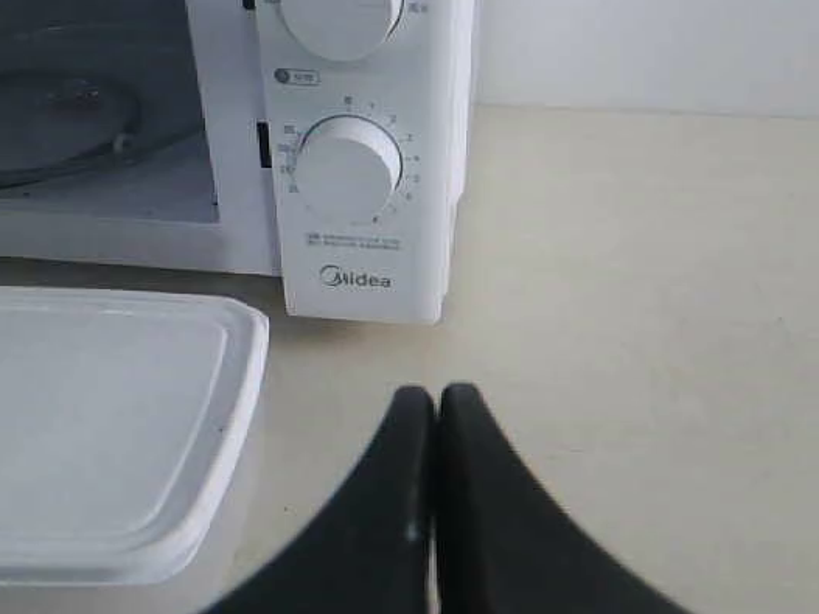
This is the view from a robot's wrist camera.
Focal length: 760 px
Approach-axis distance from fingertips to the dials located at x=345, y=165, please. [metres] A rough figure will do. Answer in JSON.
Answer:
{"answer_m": 0.21}
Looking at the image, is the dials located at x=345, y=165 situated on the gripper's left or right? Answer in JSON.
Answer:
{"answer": "left"}
